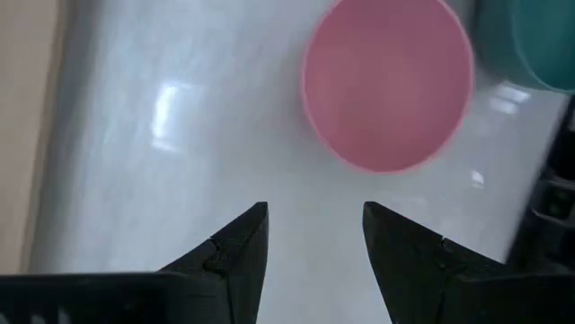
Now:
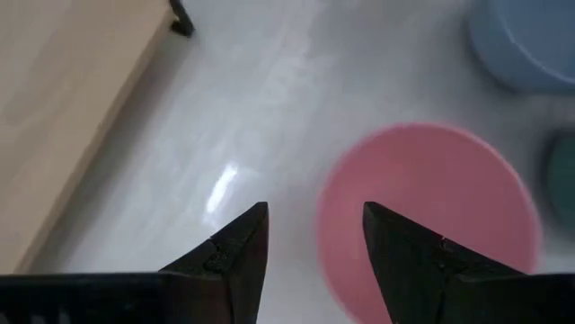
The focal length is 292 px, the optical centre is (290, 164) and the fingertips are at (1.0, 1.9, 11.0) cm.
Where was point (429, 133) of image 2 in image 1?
out of view
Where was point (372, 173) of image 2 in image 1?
[345, 46]
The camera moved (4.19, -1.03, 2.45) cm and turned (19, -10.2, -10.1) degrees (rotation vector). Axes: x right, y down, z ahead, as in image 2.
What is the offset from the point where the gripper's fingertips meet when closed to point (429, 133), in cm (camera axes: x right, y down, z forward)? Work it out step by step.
Same point in image 1: out of view, so can't triangulate
Depth by eye ≈ 22.5 cm
Right of the camera = (x − centre x) × depth / focal length = (429 − 290) × 22.5 / 292 = 10.7 cm
Down from the camera = (y − centre y) × depth / focal length = (133 − 164) × 22.5 / 292 = -2.4 cm
Offset = (right, down, depth) − fingertips = (10.7, -2.4, 22.5) − (1.0, 1.9, 11.0) = (9.7, -4.3, 11.5) cm
Between the fingers? no
